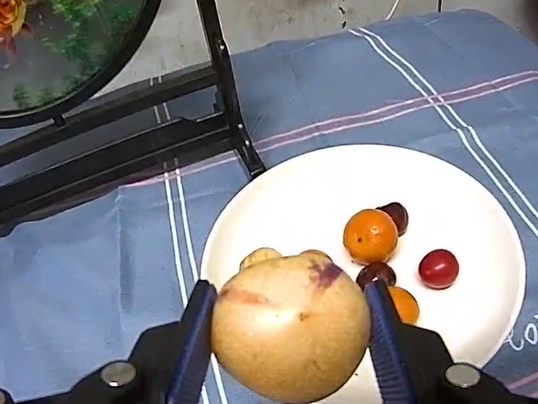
Q1. Does the orange fruit at pixel <370, 231> have a width larger than 88 millimetres?
A1. Nope.

Q2. Depth-wise, which is further back, the white plate or the dark red fruit at pixel <439, 265>?
A2. The white plate is the more distant one.

Q3. Figure out whether the large tan fruit at pixel <290, 320> or the orange fruit at pixel <370, 231> is nearer the camera.
A3. It's the large tan fruit.

